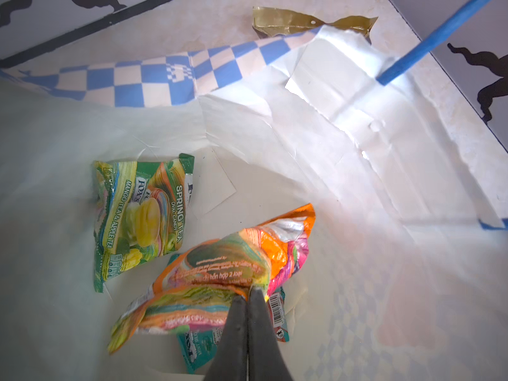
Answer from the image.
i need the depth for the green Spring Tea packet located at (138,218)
About 22.7 centimeters.

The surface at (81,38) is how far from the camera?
Roughly 34.3 centimeters from the viewpoint.

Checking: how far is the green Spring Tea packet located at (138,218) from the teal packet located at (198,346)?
Roughly 17.2 centimeters.

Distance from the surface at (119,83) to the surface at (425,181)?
Close to 15.7 centimeters.

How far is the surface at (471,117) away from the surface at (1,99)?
Estimated: 66.5 centimeters.

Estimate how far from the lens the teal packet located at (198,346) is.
Roughly 27.3 centimeters.

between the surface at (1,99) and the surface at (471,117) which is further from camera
Looks like the surface at (471,117).

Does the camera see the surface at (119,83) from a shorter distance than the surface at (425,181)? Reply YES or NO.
YES.

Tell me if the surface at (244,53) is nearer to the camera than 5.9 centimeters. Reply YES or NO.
NO.

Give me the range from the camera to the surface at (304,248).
Estimated at 13.6 centimeters.

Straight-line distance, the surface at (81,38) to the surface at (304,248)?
They're about 47.7 centimeters apart.

